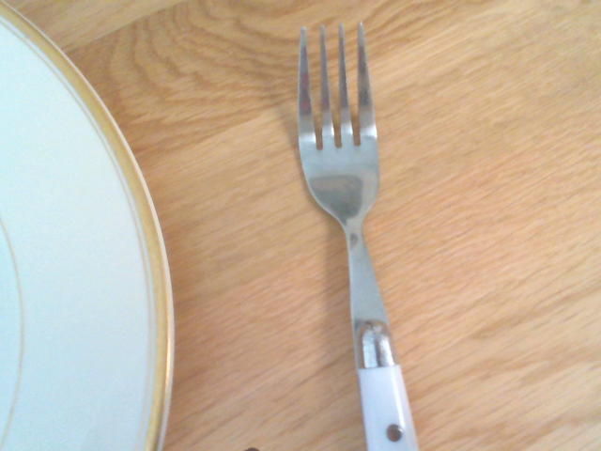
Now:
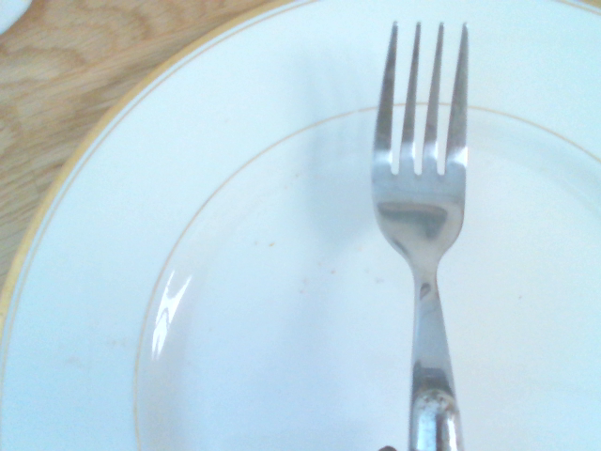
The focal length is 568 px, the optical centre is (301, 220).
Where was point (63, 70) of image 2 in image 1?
out of view
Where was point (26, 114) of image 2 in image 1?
out of view
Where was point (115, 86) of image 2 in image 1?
out of view
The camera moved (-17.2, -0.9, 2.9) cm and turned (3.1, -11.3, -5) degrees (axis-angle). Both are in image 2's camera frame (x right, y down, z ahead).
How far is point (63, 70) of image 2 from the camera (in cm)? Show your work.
Same point in image 1: out of view, so can't triangulate
Depth: about 21.8 cm
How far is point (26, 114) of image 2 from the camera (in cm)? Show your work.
Same point in image 1: out of view, so can't triangulate
Depth: about 21.4 cm
